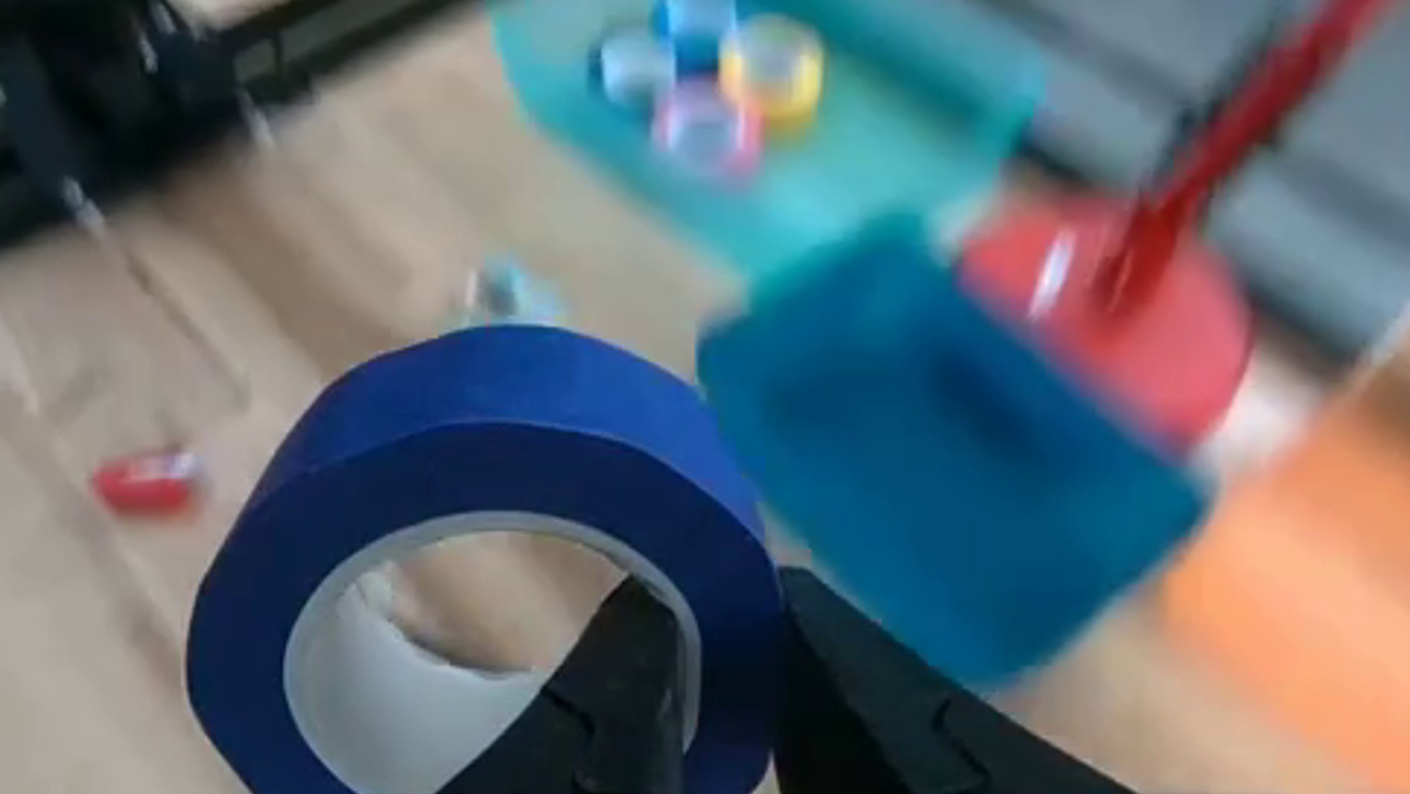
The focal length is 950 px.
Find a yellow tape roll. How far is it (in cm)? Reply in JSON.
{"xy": [772, 51], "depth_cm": 56.6}
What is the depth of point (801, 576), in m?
0.104
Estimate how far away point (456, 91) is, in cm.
58.6
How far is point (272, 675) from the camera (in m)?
0.096
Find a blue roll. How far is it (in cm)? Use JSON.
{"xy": [503, 427], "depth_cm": 8.5}
